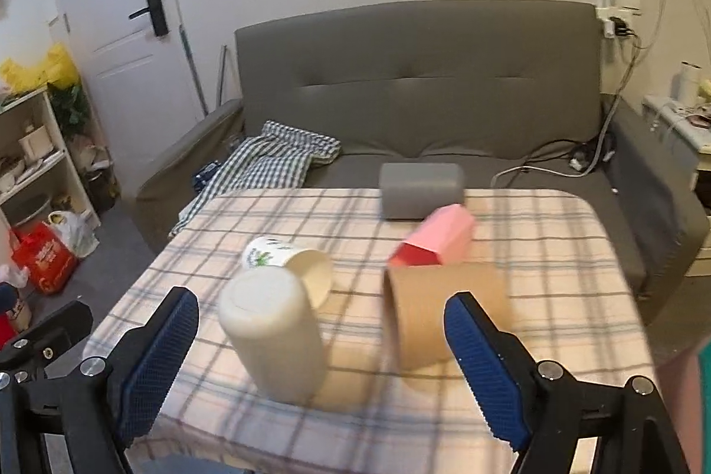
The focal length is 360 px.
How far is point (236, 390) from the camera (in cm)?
27.8
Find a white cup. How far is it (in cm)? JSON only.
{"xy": [311, 265], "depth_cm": 34.2}
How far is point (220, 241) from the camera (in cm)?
48.2
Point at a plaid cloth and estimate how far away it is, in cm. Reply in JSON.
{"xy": [376, 433], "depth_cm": 22.6}
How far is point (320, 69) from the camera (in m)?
1.06
